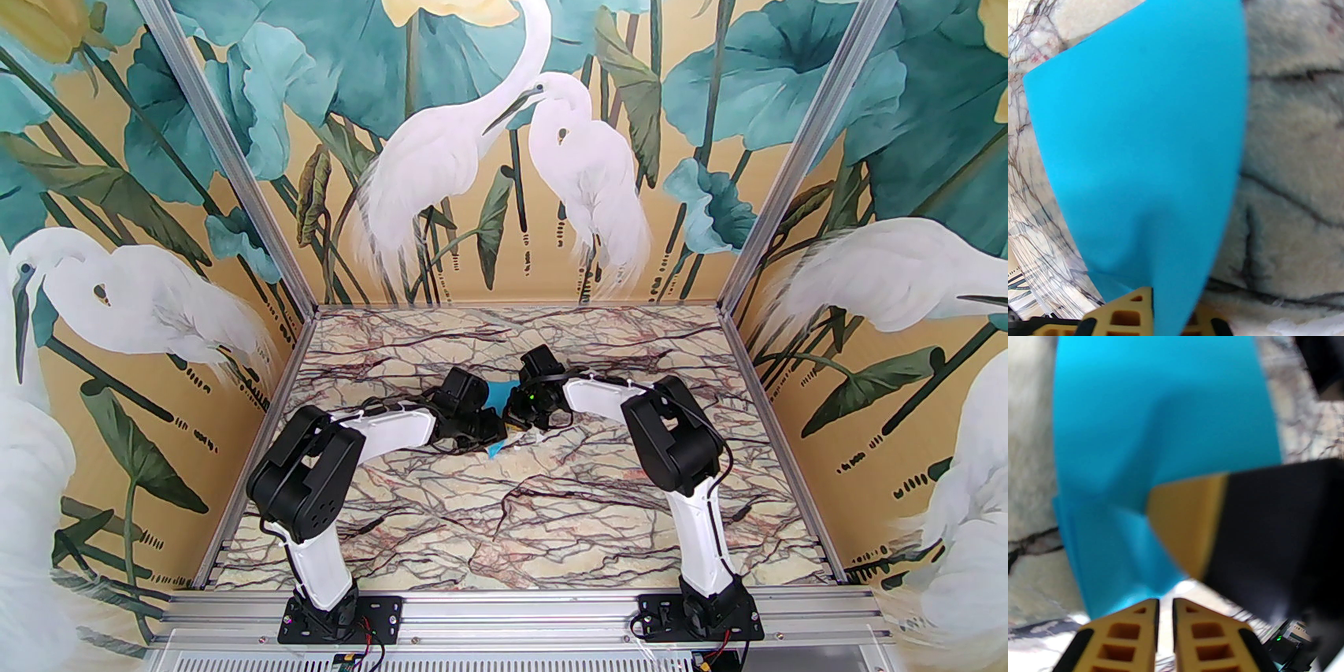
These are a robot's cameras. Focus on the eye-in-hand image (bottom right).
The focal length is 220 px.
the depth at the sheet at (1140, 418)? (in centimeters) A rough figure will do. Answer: The depth is 8 centimeters.
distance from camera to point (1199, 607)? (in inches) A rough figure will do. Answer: Roughly 3 inches from the viewpoint.
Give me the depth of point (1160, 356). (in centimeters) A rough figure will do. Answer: 8 centimeters or so.
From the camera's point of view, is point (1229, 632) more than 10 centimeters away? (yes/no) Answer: no
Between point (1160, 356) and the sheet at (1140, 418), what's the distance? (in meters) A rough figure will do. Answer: Straight line: 0.03 meters.
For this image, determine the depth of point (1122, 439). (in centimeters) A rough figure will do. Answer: Close to 8 centimeters.
